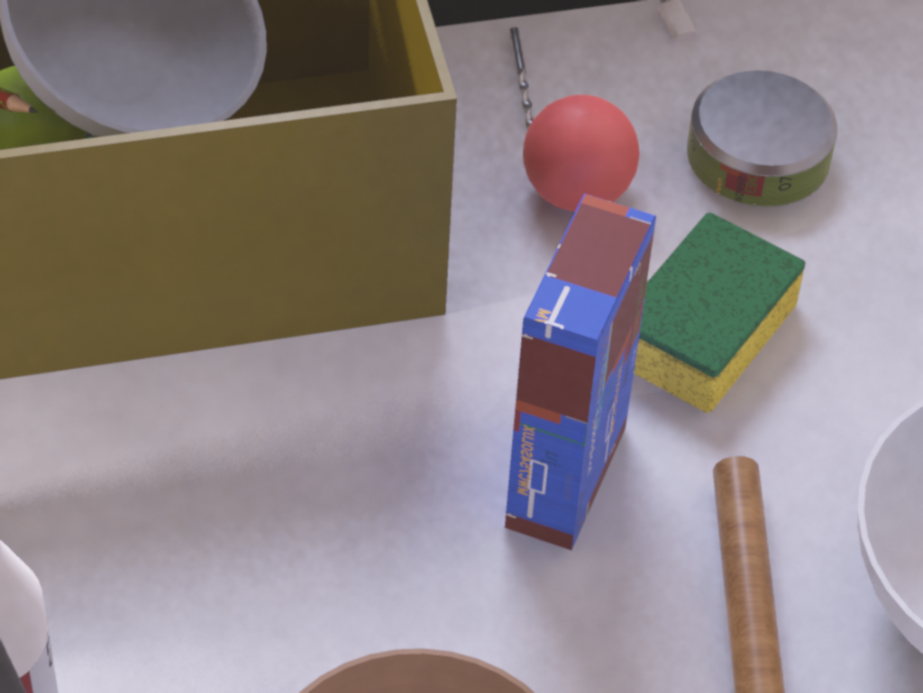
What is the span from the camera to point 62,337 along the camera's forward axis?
1356mm

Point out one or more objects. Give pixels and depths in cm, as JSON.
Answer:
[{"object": "ball", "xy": [580, 151], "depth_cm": 141.6}]

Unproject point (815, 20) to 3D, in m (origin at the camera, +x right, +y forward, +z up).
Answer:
(0.220, 1.575, 0.203)

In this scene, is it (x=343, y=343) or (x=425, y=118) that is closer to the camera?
(x=425, y=118)

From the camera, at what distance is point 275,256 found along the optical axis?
4.408 ft

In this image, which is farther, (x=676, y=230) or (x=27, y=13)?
(x=676, y=230)

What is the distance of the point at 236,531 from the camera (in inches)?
51.74

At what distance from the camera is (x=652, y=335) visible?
1360mm

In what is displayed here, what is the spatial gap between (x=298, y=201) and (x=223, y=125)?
71 millimetres

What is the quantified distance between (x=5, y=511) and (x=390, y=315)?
0.238 meters

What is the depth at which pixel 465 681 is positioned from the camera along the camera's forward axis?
1.235 m

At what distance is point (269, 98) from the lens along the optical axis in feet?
4.953

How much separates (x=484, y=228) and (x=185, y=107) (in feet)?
0.663

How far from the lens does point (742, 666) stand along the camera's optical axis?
49.14 inches

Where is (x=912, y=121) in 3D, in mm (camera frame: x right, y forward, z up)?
(271, 1523, 135)

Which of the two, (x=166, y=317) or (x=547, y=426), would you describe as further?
(x=166, y=317)

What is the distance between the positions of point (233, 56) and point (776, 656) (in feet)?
1.401

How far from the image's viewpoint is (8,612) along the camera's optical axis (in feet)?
3.587
